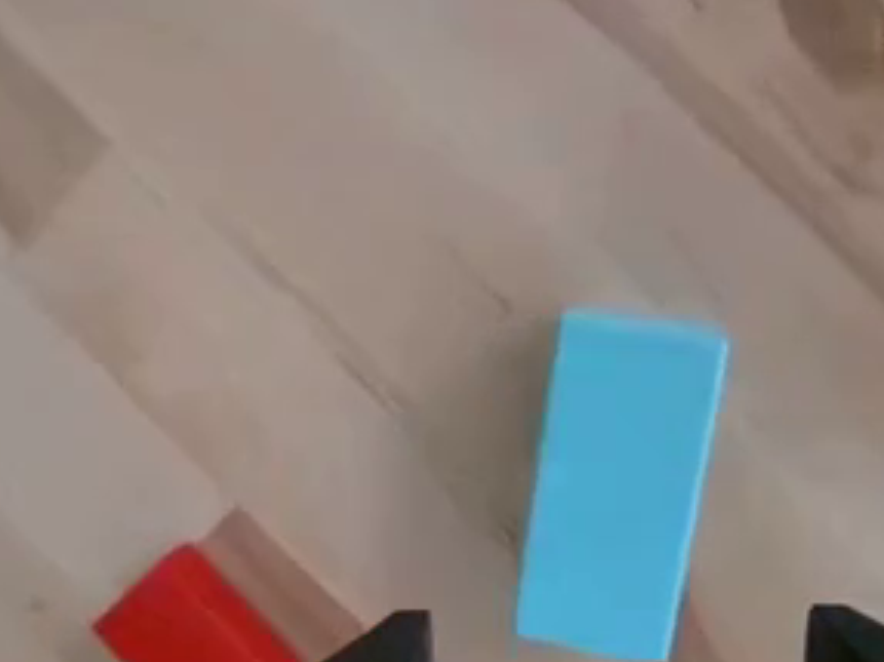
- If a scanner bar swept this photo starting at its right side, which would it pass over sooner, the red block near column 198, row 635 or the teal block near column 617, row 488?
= the teal block
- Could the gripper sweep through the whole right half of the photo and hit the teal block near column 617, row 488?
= yes
